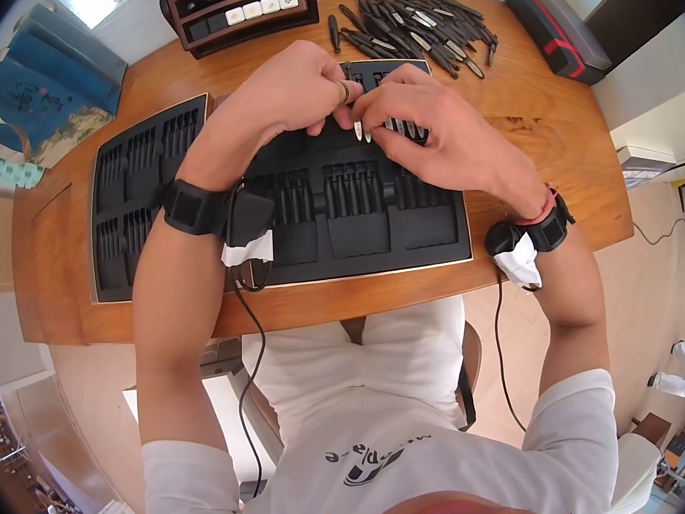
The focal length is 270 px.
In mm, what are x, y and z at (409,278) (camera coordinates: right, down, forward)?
(70, 23, 276)

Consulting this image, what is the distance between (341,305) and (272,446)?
46.7 centimetres

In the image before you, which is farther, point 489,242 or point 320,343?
point 320,343

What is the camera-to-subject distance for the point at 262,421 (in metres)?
0.518

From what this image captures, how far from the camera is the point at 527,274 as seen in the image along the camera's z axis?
0.229 meters

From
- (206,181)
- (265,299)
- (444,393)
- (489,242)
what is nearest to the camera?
(206,181)

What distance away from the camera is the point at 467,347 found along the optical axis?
52.4 centimetres

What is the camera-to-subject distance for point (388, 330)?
47.4cm

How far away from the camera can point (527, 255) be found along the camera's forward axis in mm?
219

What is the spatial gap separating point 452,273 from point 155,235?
28.7 cm

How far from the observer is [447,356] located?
1.476 feet

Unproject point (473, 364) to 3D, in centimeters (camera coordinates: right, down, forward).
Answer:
(28.8, 23.8, 51.9)

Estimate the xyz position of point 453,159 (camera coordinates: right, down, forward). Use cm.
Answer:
(8.5, -7.5, 18.7)

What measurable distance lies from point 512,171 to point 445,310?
34.8 centimetres

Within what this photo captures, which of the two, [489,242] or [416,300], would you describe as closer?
[489,242]

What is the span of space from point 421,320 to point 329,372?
189 millimetres

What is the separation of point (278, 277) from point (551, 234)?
26.6 cm

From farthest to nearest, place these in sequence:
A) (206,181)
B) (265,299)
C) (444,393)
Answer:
(444,393) → (265,299) → (206,181)

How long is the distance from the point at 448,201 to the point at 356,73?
0.179 metres

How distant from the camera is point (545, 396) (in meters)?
0.197

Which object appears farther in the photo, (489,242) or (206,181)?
(489,242)

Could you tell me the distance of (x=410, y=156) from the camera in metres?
0.202

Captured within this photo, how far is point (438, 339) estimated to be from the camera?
1.478 ft
